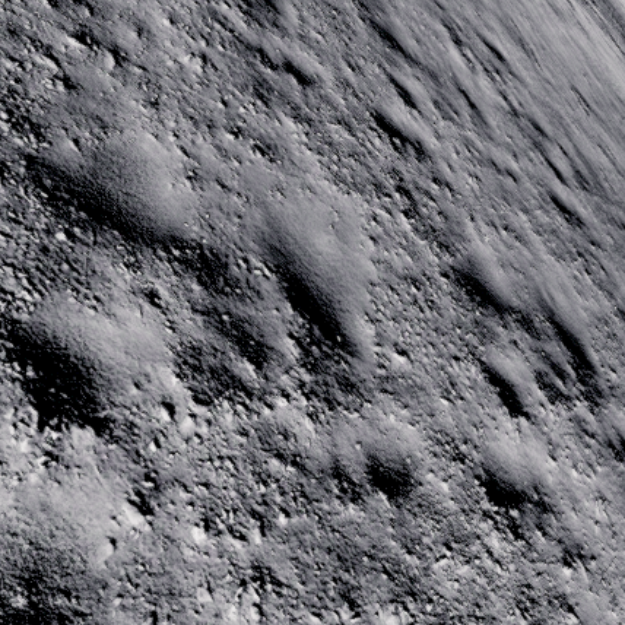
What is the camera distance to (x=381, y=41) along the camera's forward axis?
6.67 m

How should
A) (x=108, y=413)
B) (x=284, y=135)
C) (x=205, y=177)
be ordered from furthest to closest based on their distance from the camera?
(x=284, y=135) > (x=205, y=177) > (x=108, y=413)

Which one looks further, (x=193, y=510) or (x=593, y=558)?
(x=593, y=558)

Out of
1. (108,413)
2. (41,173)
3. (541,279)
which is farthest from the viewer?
(541,279)

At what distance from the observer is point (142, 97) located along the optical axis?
11.4 feet

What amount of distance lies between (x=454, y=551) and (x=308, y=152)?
3.59 meters

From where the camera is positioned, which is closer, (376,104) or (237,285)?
(237,285)

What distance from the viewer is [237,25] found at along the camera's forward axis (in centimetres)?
466

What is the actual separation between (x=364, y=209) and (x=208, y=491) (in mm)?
3100

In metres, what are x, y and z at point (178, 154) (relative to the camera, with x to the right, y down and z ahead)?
(-1.03, -1.21, 3.46)

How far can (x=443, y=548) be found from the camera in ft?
11.5

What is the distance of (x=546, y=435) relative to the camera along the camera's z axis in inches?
195

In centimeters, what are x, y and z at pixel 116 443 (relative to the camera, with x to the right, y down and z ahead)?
(-103, 68, 237)

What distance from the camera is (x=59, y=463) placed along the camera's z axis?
2.17 m

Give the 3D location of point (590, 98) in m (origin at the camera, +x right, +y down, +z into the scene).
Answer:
(7.67, -5.98, 13.52)

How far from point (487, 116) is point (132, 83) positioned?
6.39m

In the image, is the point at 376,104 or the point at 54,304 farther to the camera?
the point at 376,104

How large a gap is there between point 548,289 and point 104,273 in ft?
18.9

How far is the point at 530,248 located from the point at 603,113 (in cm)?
989

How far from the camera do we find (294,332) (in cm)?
346

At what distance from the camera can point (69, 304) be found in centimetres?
250

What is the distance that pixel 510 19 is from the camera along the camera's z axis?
11968mm

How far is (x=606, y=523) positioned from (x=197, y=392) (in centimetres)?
450
